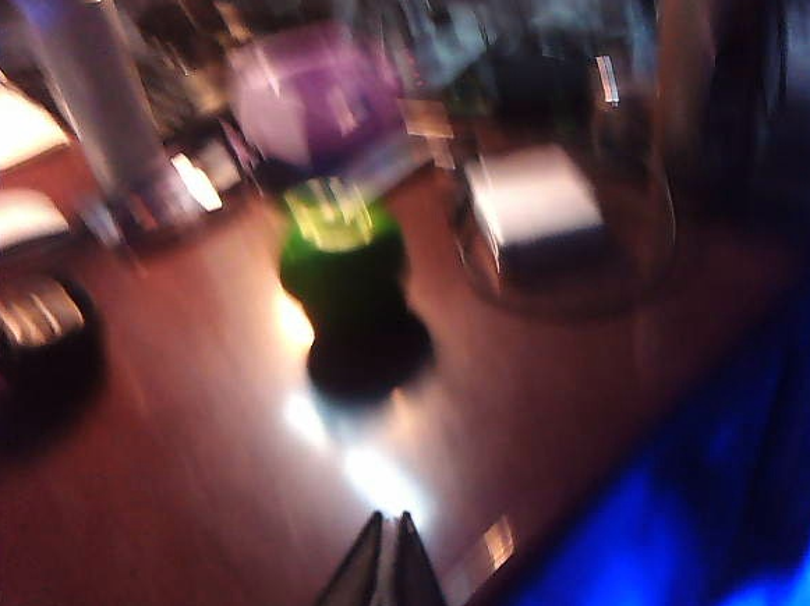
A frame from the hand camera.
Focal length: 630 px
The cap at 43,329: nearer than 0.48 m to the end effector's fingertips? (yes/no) yes
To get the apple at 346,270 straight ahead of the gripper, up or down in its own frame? down
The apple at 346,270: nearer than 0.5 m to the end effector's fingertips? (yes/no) yes
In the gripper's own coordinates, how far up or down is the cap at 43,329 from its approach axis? down by 0.140 m
